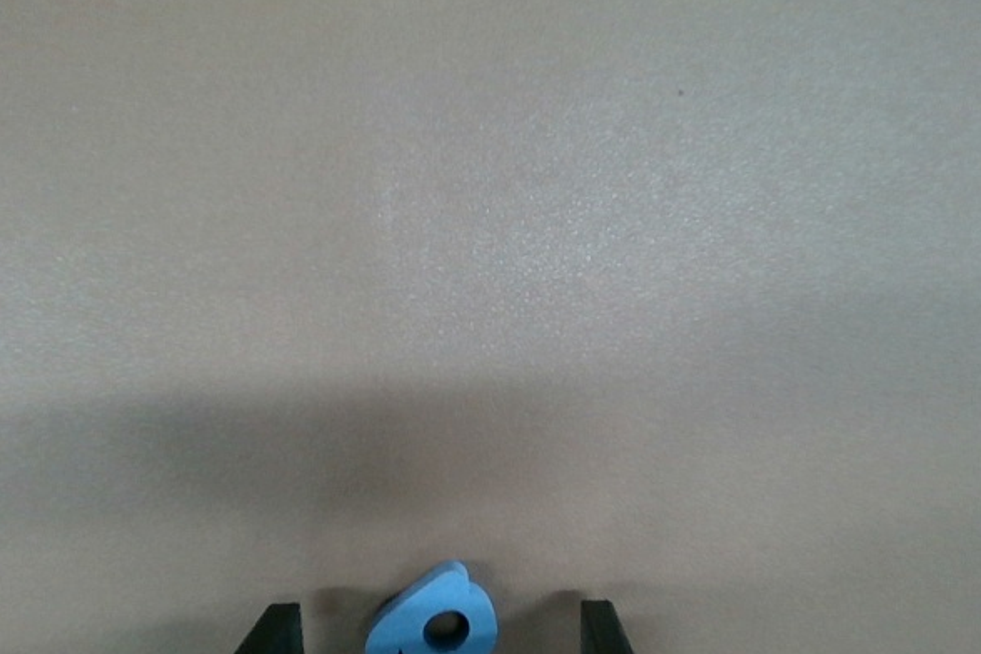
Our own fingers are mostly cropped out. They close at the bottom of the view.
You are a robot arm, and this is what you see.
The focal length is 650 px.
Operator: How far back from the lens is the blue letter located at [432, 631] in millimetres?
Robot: around 158 millimeters
